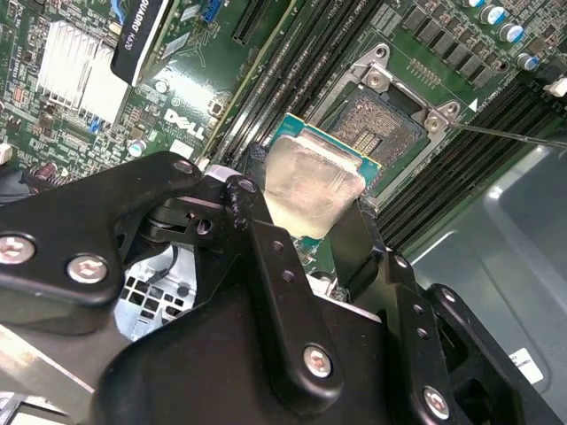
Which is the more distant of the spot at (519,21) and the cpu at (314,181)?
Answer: the spot at (519,21)
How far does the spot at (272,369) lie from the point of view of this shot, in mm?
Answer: ~62 mm
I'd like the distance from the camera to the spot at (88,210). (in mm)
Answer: ~72 mm
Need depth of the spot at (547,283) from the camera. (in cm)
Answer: ~17.9 cm
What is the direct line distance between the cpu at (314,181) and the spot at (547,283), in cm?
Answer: ~13.7 cm
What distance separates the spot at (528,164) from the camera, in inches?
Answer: ~8.8 in
